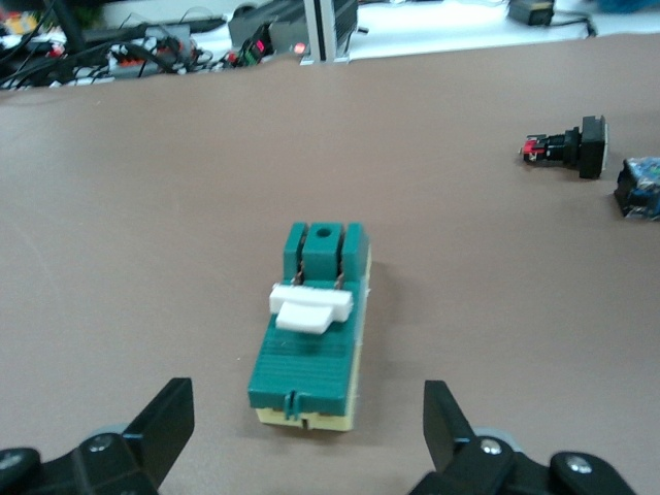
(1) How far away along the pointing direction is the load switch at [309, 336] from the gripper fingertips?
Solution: 0.029 meters.
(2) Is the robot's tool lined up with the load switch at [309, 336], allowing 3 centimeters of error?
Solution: Yep.
